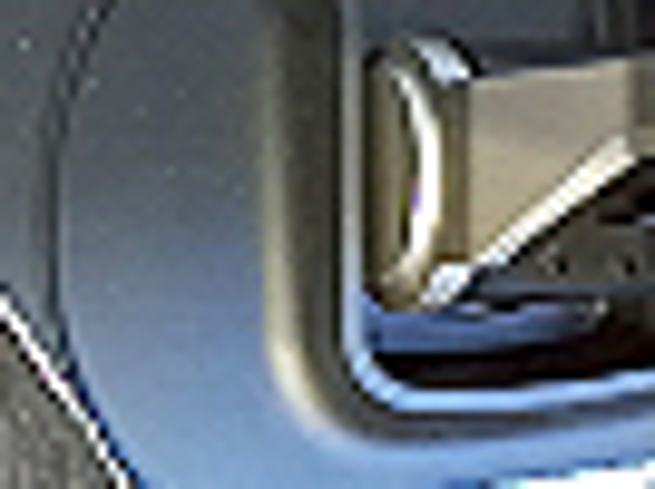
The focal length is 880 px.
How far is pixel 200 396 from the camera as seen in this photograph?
0.405 m

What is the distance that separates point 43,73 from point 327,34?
13.2 cm

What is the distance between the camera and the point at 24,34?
386mm

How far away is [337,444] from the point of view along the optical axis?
426 mm

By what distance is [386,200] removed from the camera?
1.265 ft

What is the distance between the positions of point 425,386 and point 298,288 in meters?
0.078

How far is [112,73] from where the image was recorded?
399 millimetres

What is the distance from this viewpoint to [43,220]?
38.5cm

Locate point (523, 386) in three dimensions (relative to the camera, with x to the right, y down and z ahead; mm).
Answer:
(99, 71, 444)

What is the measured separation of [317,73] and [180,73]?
64 millimetres

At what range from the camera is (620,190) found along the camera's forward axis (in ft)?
0.981

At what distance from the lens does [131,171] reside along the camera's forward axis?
39.9 centimetres

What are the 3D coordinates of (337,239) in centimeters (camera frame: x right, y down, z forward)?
(0.5, -0.2, 40.7)

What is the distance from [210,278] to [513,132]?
16.3cm

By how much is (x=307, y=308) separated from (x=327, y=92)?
0.102 metres

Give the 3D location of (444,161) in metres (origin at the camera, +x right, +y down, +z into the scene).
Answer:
(0.047, -0.033, 0.349)

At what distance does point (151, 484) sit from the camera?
0.396 m

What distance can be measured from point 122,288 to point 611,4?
333mm
